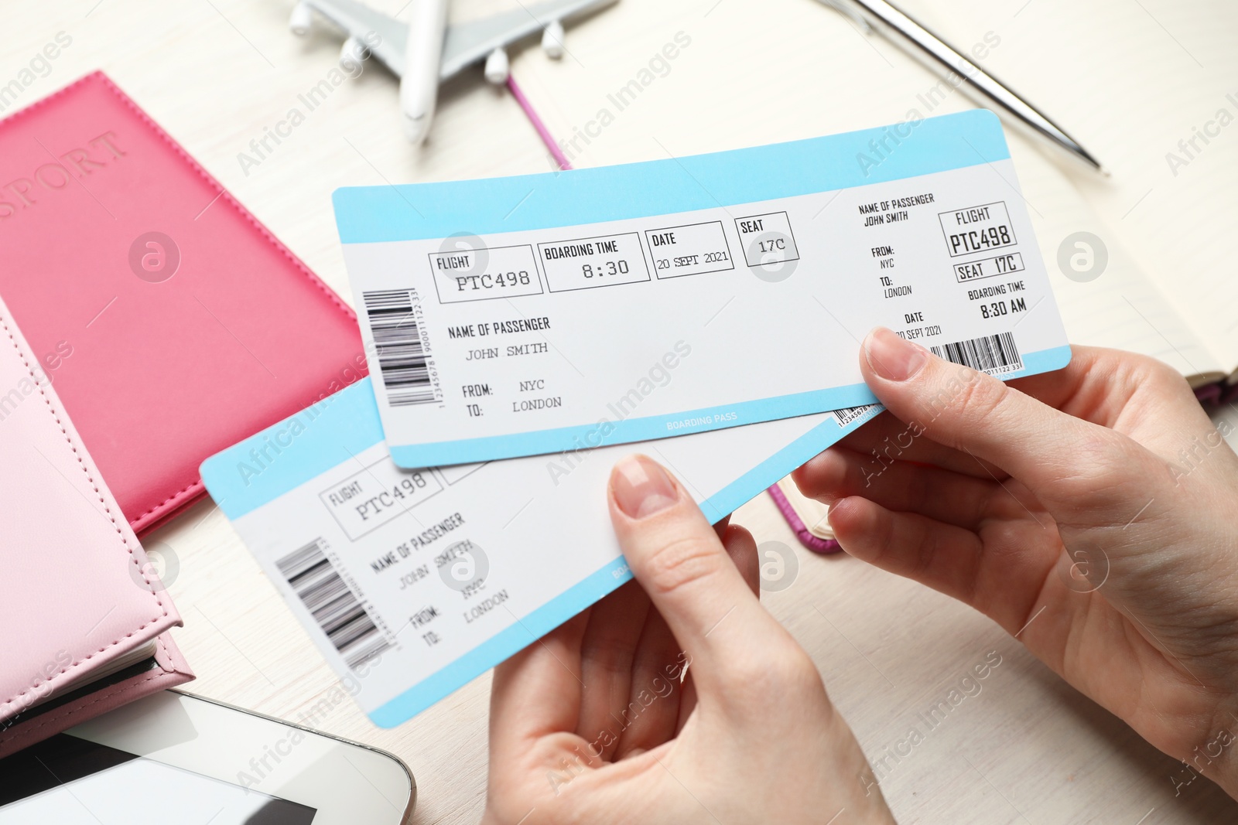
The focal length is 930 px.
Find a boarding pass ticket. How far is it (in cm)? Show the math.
Location: (691, 288)
Endpoints: (364, 333), (1033, 239)
Span in pixels = sqrt((1033 - 364)^2 + (333 - 239)^2) = 676 px
Actual span ≈ 18.2 cm
Depth = focal length * actual span / span in pixels = 930 * 18.2 / 676 = 25.0 cm
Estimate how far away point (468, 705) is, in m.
0.290
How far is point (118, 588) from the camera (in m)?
0.251
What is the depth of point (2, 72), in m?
0.360
